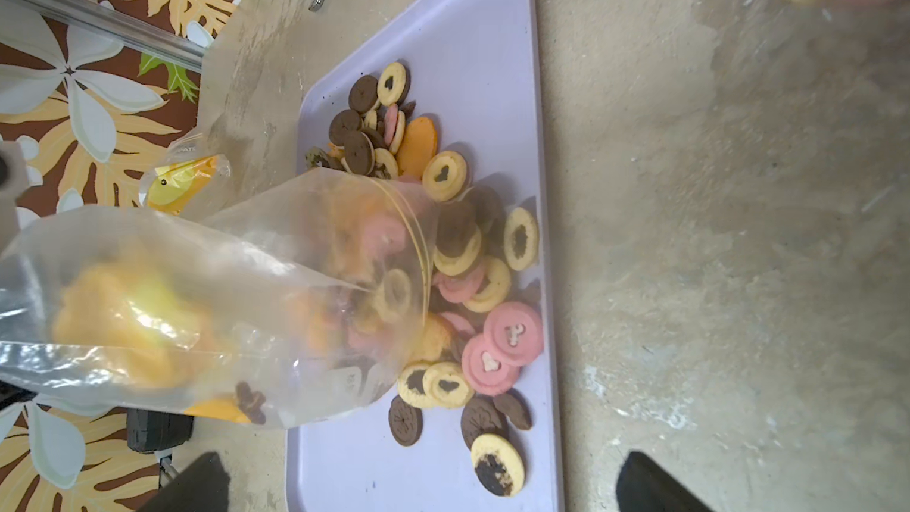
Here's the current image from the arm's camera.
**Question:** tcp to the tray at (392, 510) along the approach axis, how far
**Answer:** 0.108 metres

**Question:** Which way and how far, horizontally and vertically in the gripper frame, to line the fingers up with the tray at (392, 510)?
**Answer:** left 0.020 metres, down 0.185 metres

